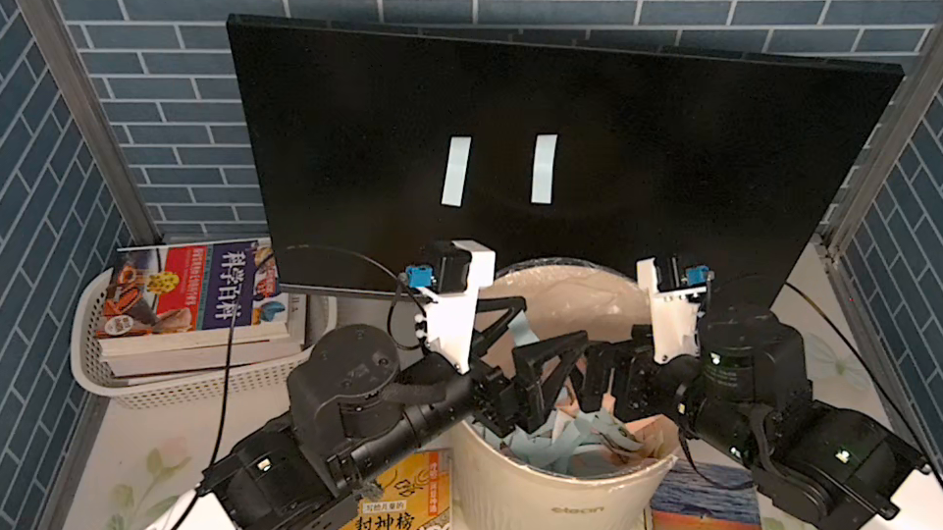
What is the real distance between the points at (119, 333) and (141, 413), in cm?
12.3
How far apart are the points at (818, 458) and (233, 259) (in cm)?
81.6
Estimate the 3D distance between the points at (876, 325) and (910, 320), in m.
0.098
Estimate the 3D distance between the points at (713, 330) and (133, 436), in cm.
80.7
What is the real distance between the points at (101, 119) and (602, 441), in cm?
84.6
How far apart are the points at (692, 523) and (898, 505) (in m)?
0.452
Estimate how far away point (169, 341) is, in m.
0.966
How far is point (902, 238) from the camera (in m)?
1.100
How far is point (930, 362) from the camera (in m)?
1.032
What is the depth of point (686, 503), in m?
0.916
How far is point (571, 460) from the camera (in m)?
0.812
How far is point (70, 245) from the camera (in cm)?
103.4
